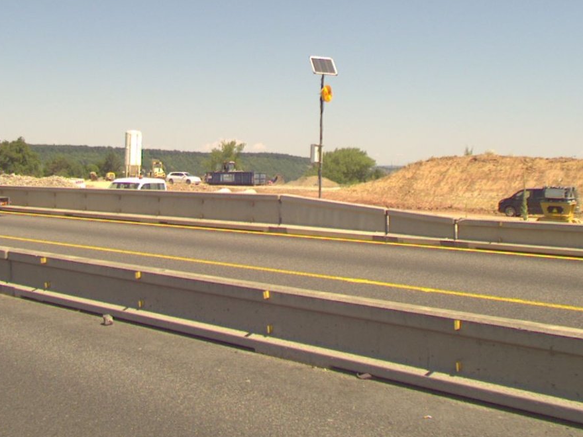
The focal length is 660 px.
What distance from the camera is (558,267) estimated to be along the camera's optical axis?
9.43 m

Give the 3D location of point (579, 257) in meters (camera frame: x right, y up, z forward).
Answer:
(4.28, -0.54, 10.48)

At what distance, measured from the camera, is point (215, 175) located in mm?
74609

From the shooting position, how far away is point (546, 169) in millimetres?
55600

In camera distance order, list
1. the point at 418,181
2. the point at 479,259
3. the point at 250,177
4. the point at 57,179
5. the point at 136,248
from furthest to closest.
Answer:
the point at 250,177 > the point at 418,181 > the point at 57,179 > the point at 136,248 > the point at 479,259

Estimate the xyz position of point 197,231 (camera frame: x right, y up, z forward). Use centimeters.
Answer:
(-210, -28, 1452)

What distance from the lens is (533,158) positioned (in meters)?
57.2

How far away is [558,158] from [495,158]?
5.01 metres

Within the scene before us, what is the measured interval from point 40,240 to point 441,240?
297 inches

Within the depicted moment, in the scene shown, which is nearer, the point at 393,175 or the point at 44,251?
the point at 44,251

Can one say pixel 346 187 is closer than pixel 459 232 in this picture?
No

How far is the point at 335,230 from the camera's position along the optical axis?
1300 cm

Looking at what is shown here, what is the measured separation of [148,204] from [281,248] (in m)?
6.01

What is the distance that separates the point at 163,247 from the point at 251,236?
92.2 inches

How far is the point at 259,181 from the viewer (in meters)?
72.8

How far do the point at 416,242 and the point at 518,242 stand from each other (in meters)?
1.68

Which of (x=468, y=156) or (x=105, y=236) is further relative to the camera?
(x=468, y=156)

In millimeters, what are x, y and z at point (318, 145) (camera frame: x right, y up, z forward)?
(571, 1497, 14096)

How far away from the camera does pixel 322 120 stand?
14.1m

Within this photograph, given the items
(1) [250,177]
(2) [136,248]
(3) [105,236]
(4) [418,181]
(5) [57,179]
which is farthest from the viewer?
(1) [250,177]

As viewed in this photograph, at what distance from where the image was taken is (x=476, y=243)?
11.4 m

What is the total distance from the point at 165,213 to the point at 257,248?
4996mm

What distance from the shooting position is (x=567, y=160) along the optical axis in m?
55.6
